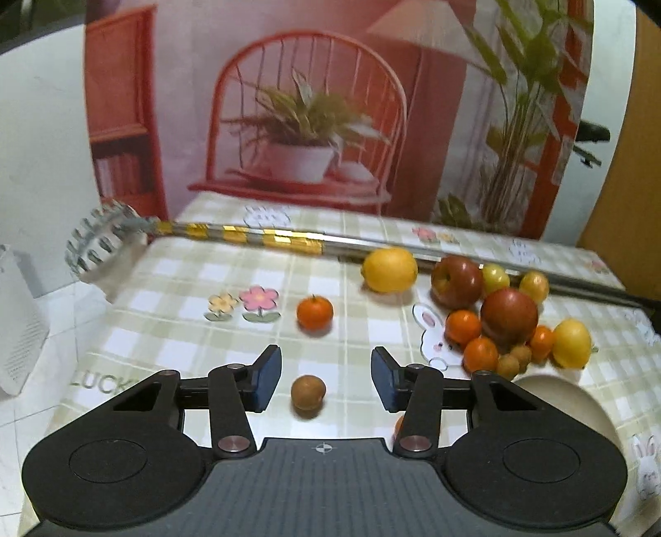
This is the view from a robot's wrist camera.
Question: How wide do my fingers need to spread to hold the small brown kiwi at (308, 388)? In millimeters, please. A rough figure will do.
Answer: 26

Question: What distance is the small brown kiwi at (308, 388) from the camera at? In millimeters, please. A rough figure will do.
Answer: 224

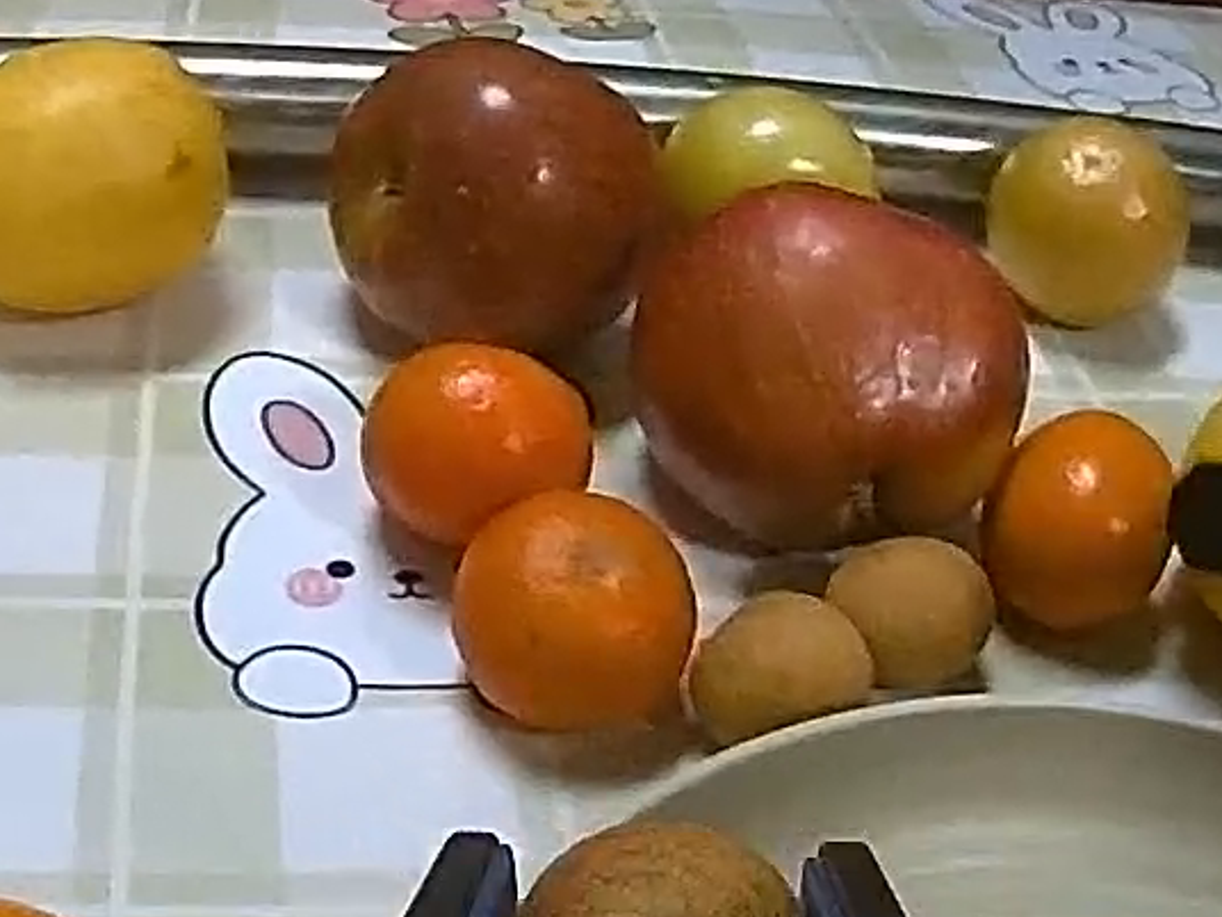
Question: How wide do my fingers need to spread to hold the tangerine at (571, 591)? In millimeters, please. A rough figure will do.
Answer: 37

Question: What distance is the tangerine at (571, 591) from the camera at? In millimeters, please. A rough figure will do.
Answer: 249

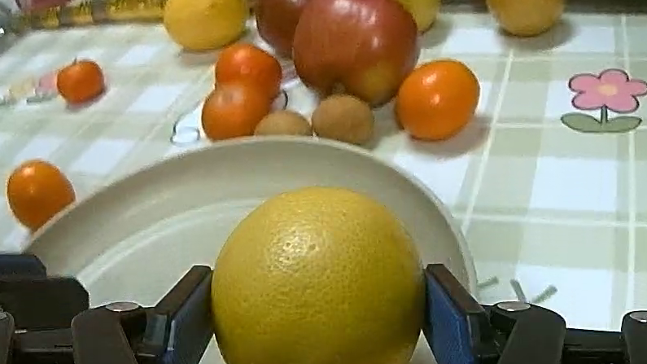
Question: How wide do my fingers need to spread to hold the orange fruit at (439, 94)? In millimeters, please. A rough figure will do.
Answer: 41

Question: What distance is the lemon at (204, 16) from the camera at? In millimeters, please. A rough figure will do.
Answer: 405

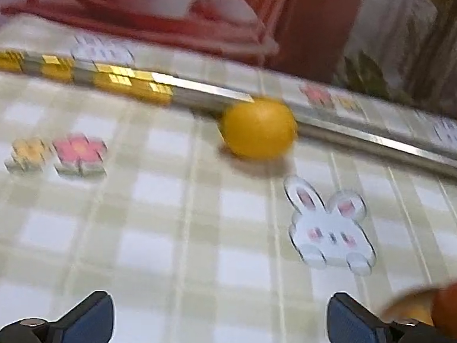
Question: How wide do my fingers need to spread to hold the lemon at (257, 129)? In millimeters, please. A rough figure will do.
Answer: 63

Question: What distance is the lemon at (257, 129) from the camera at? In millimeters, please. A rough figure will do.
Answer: 352

